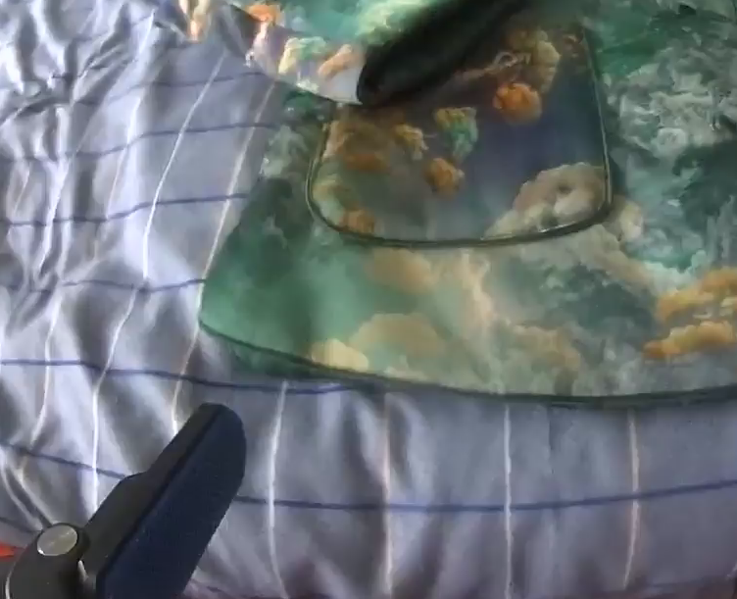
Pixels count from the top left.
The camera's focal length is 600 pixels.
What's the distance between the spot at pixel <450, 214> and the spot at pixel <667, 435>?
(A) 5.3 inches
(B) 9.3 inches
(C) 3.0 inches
A
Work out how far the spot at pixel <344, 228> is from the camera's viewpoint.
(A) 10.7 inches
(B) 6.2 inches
A
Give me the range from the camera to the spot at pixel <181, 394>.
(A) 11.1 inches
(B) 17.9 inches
A
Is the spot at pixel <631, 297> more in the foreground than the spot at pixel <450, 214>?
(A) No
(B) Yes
B
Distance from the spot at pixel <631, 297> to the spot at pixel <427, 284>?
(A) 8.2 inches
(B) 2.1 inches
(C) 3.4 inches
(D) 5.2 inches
C
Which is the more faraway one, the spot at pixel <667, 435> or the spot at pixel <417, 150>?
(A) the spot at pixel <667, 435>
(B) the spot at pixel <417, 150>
B
